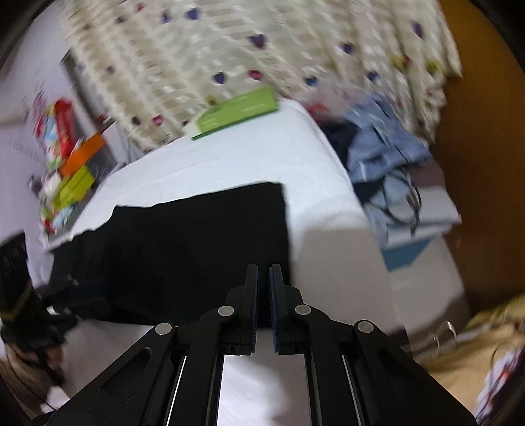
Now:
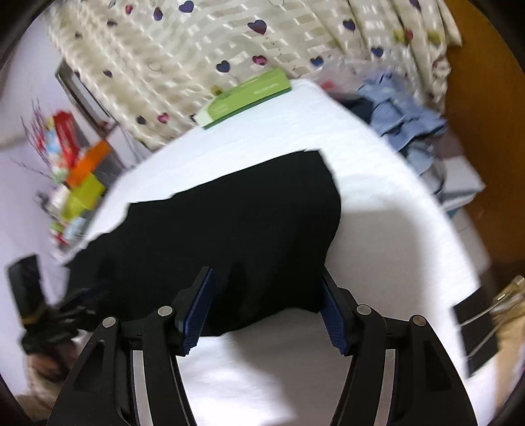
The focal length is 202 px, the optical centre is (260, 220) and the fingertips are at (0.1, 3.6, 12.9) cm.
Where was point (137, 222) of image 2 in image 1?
[120, 226]
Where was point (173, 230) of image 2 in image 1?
[150, 240]
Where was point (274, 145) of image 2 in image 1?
[249, 169]
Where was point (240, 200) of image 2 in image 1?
[206, 221]
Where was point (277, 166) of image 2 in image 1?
[243, 194]
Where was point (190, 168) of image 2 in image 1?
[172, 179]
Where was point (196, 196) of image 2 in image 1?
[173, 210]
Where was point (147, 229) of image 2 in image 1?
[128, 234]
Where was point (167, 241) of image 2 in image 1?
[144, 248]
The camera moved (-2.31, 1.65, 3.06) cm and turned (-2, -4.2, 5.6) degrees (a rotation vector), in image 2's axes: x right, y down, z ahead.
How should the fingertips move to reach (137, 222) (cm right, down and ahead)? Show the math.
Same point in image 1: (120, 226)
Lens distortion: too large to triangulate
Depth by eye ≈ 26.8 cm
Right of the camera ≈ -18.9 cm
Down from the camera ≈ 0.3 cm
From the fingertips = (right, down, depth) − fingertips = (-18.9, 0.3, 26.8) − (0.1, 3.6, 12.9) = (-19.0, -3.3, 13.9) cm
Between the fingers? no
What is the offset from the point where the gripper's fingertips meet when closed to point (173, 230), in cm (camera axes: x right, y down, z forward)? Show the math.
Same point in image 1: (150, 240)
Lens distortion: too large to triangulate
Depth by eye ≈ 20.8 cm
Right of the camera ≈ -9.6 cm
Down from the camera ≈ 1.1 cm
From the fingertips = (right, down, depth) − fingertips = (-9.6, 1.1, 20.8) − (0.1, 3.6, 12.9) = (-9.7, -2.5, 7.9) cm
Between the fingers? no
